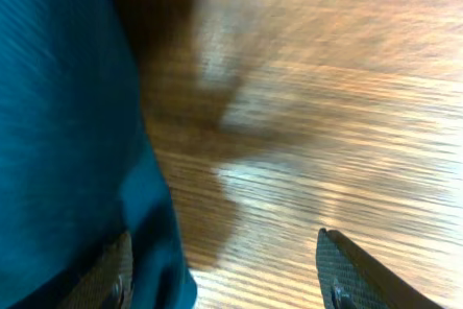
<question>how much the gripper must go left-right, up-down and front-back for touching the blue cloth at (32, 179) in mm?</question>
<answer>left by 42 mm / up by 30 mm / back by 12 mm</answer>
